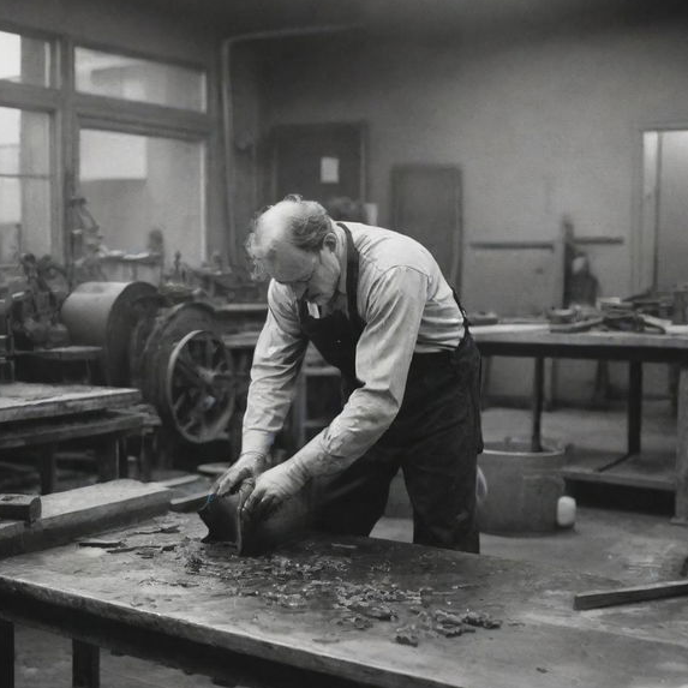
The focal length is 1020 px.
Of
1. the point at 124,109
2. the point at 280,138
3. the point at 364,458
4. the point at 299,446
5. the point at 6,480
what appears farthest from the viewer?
the point at 280,138

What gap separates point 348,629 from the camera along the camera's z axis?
189 cm

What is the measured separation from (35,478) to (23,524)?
244cm

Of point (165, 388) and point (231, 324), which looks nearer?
point (165, 388)

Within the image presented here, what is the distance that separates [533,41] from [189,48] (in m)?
2.86

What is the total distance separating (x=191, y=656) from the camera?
202 centimetres

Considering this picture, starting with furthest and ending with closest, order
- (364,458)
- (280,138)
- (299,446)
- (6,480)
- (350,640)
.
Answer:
(280,138) > (299,446) > (6,480) > (364,458) > (350,640)

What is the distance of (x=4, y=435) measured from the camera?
364 centimetres

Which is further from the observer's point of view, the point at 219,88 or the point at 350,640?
the point at 219,88

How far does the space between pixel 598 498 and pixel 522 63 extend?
4.25 metres

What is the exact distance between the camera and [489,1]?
8107mm

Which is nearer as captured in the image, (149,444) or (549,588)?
(549,588)

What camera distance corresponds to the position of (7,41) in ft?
23.0

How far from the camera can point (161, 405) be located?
5.21 metres

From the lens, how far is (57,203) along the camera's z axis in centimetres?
734

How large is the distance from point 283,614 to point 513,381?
6.84 meters

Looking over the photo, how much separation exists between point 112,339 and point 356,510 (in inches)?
105

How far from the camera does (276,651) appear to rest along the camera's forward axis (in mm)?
1803

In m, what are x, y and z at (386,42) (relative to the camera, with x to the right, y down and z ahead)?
(0.37, -2.66, 9.01)

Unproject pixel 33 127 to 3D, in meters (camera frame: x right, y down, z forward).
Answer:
(-2.21, -1.54, 7.23)

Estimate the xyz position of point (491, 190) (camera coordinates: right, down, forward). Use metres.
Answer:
(1.25, -1.30, 8.62)

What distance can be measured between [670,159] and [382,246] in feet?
19.7

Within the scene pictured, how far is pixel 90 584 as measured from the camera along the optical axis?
2143 mm
